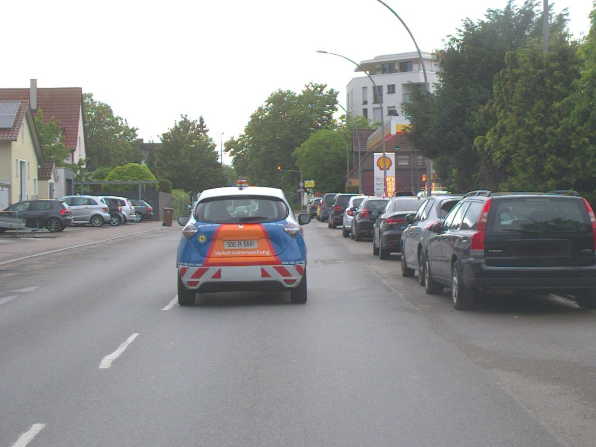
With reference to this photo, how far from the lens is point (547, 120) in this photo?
32.0 metres

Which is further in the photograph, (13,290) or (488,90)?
(488,90)

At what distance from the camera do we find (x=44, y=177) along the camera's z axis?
79.7 meters

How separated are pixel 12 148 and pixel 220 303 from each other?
184ft

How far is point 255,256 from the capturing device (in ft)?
60.2

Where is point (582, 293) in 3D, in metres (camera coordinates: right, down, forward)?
(3.57, 0.87, 18.32)

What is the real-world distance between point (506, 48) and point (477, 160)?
12.0 ft

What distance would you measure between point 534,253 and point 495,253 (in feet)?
1.60

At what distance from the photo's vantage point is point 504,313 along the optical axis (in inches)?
694

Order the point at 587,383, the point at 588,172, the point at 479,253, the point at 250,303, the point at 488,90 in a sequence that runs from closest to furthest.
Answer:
the point at 587,383 → the point at 479,253 → the point at 250,303 → the point at 588,172 → the point at 488,90

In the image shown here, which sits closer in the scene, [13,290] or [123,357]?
[123,357]

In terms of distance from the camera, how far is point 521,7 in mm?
47549

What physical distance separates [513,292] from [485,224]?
40.2 inches

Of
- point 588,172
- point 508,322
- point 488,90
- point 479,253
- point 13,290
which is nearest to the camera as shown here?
point 508,322

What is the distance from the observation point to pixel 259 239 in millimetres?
18344

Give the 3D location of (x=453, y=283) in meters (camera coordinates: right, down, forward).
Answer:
(2.20, 0.85, 20.70)

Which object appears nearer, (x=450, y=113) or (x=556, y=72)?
(x=556, y=72)

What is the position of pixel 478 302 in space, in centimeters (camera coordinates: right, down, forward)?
(223, 97, 1806)

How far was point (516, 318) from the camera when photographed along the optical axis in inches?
669

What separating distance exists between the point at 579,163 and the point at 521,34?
14768 millimetres

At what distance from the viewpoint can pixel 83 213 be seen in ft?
211

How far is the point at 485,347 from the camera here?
13860 millimetres

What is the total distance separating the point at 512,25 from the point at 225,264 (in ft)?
98.5
